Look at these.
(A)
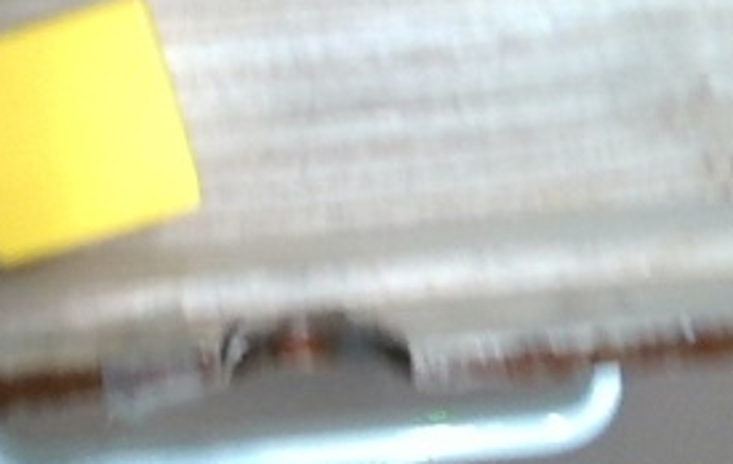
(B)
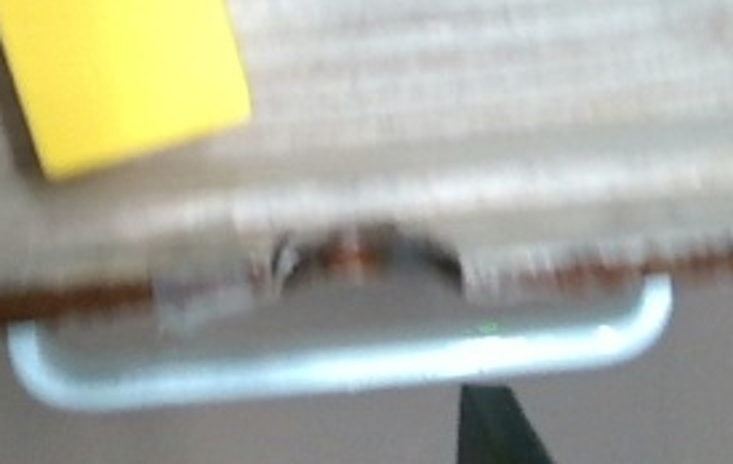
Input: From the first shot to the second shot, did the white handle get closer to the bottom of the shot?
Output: no
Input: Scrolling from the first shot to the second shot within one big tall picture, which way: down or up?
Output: down
